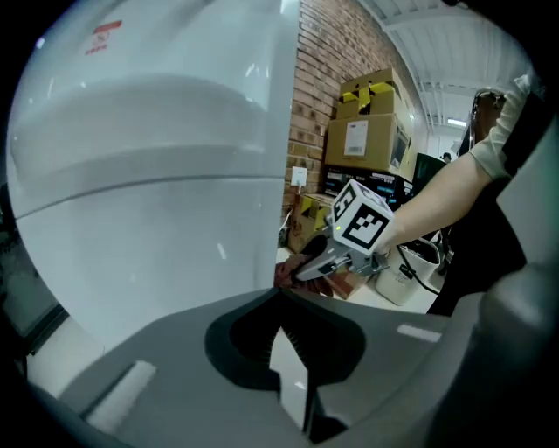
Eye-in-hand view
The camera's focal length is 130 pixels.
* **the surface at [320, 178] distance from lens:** 68 centimetres
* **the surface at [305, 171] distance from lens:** 61 centimetres
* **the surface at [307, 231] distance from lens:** 56 centimetres
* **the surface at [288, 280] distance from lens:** 25 centimetres
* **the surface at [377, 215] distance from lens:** 15 centimetres
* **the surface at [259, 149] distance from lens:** 10 centimetres
